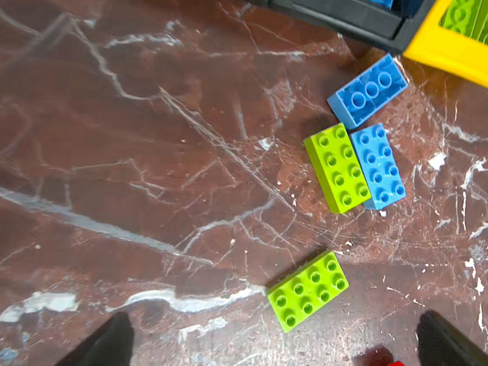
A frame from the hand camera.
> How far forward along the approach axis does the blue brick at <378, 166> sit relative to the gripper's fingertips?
Around 15.6 centimeters
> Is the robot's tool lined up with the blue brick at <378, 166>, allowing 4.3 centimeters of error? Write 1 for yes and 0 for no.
0
